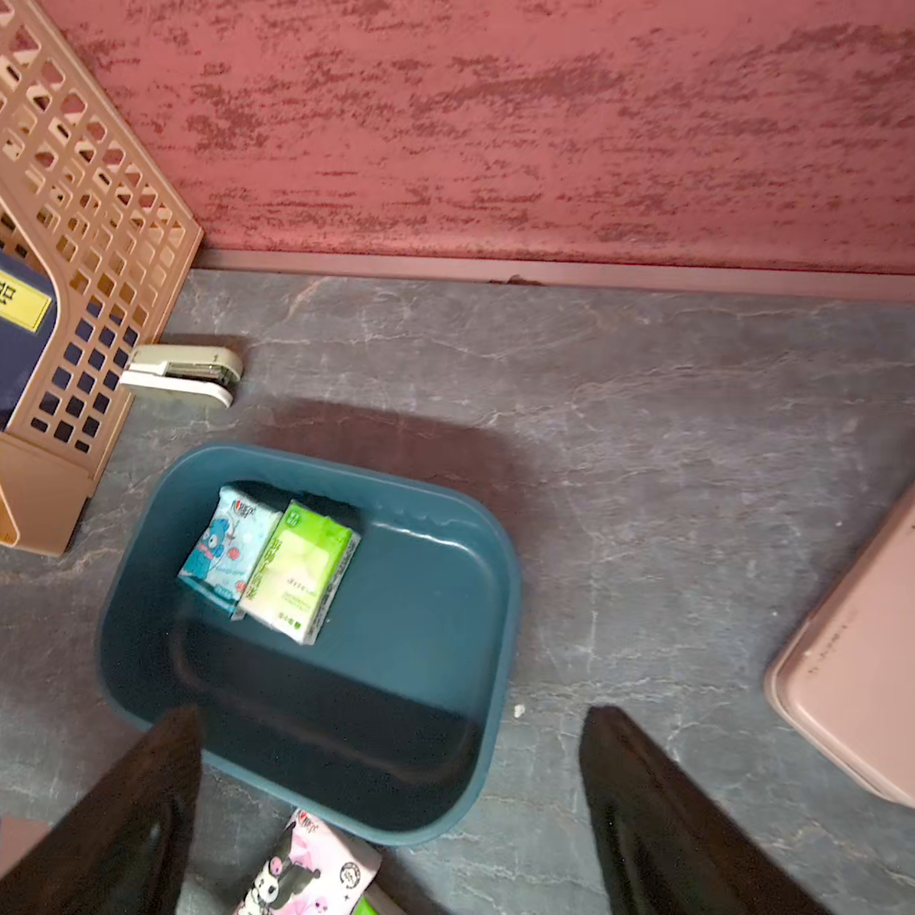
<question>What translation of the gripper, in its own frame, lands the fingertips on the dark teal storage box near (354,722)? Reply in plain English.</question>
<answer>Move the gripper 0.019 meters left, 0.195 meters down and 0.151 meters forward.</answer>
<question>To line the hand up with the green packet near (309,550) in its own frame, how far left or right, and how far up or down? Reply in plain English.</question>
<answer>The alignment correction needed for the green packet near (309,550) in the tool frame is 0.050 meters left and 0.117 meters down.</answer>
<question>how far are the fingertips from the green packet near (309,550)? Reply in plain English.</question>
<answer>0.244 meters away.</answer>
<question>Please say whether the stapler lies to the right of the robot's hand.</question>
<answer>Nope.</answer>
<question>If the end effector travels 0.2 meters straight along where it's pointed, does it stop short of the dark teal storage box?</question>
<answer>Nope.</answer>
